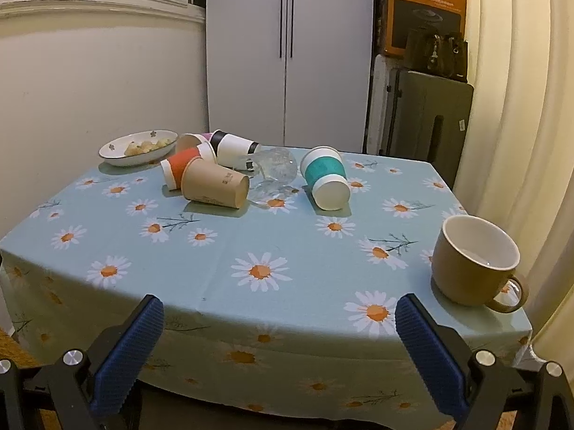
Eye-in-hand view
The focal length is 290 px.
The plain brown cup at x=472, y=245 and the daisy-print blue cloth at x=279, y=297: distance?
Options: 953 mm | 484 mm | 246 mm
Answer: 246 mm
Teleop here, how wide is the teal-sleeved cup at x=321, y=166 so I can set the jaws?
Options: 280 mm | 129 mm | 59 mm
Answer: 59 mm
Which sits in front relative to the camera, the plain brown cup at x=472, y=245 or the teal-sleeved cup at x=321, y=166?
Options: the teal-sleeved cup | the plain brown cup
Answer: the plain brown cup
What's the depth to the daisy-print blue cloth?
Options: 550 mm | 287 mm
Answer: 287 mm
